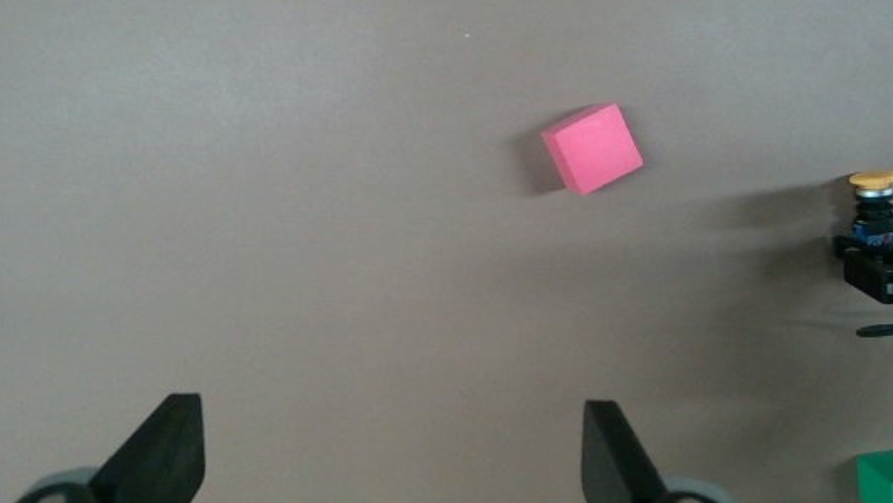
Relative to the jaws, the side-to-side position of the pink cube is 15 cm to the right.
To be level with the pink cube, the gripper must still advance 40 cm.
